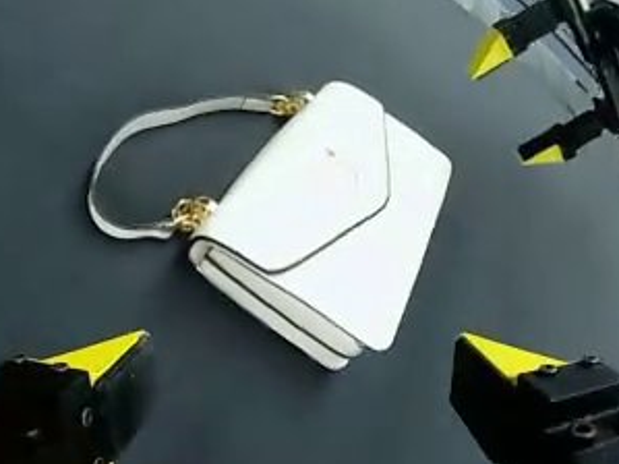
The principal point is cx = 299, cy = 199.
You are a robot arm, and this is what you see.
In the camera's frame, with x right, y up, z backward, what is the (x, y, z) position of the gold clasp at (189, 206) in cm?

-8.0, -1.0, -30.7

